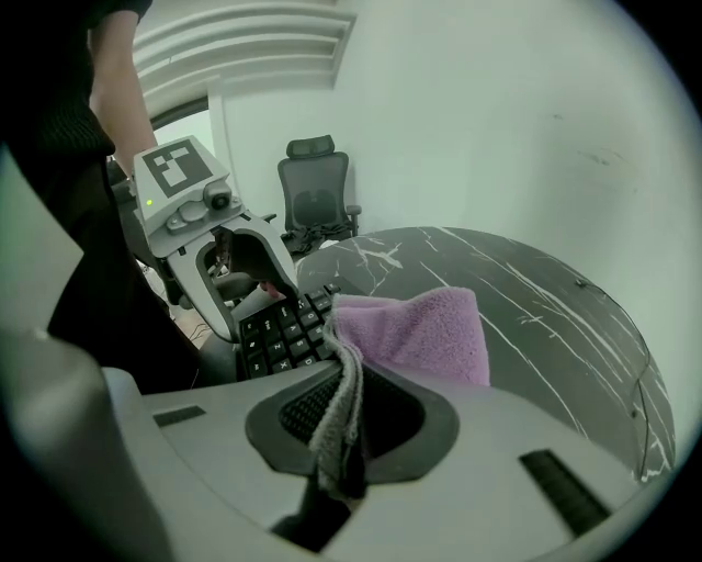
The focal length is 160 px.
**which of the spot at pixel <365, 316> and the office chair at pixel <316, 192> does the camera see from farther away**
The office chair at pixel <316, 192> is more distant.

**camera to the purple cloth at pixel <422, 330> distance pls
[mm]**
Its depth is about 105 millimetres.

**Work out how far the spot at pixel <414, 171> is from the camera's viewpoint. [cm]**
Around 63.5 centimetres.

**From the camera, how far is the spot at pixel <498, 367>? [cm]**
11.9 centimetres or so.

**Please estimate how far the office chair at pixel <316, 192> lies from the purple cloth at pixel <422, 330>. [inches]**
47.8 inches or so.

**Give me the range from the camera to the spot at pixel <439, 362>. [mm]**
Close to 93 millimetres.

